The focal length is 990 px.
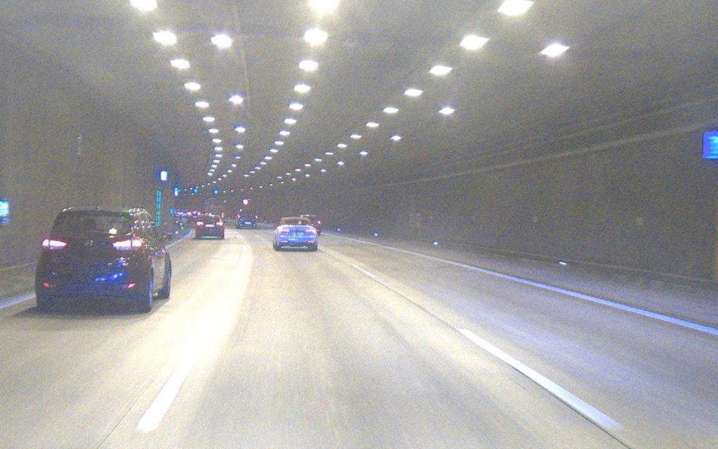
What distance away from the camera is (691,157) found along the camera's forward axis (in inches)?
957

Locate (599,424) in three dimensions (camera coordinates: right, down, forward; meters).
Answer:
(1.80, 1.43, 7.48)

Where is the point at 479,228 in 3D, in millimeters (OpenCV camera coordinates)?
(5654, 160, 46611)

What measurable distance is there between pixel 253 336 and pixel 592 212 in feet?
68.3

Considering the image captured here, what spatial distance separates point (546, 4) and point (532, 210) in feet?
71.2

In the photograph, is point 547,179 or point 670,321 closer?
point 670,321

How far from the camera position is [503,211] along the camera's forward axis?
139ft

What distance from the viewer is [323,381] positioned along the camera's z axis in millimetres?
9282

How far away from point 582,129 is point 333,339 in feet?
68.6

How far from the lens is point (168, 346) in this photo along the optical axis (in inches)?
455

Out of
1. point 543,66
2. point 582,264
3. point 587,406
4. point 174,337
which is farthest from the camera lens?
point 582,264

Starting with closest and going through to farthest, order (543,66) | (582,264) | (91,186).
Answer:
1. (543,66)
2. (582,264)
3. (91,186)

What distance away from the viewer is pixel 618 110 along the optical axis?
94.1 ft

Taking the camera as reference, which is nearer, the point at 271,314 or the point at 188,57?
the point at 271,314

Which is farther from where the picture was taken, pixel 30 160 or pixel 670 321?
pixel 30 160

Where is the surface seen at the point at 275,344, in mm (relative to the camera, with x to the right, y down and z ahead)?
(-989, 1348, 11583)

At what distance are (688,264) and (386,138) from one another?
2315 cm

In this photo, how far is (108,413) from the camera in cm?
762

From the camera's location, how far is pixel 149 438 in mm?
6816

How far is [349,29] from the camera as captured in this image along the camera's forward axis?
774 inches

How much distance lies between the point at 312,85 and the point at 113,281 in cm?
1474

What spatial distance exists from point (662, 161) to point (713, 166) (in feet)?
9.38

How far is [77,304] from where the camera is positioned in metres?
13.4
